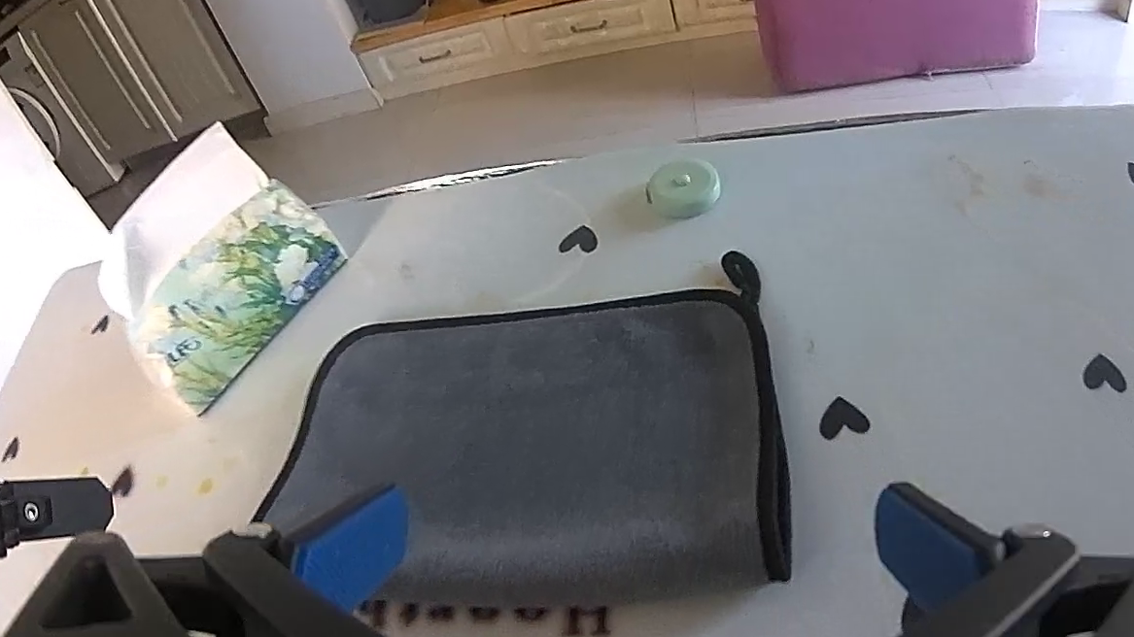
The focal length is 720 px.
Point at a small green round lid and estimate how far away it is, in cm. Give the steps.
Position in the image: (682, 186)
Endpoints: (646, 188), (720, 188)
Size in pixels = 720 - 646 = 74 px
Real size ≈ 5.1 cm
Depth = focal length × real size / size in pixels = 720 × 5.1 / 74 = 49.6 cm
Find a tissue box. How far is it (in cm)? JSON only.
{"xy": [267, 256], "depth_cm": 46.8}
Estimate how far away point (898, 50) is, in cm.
166.6
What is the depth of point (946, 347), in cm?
38.5
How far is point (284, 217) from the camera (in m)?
0.48
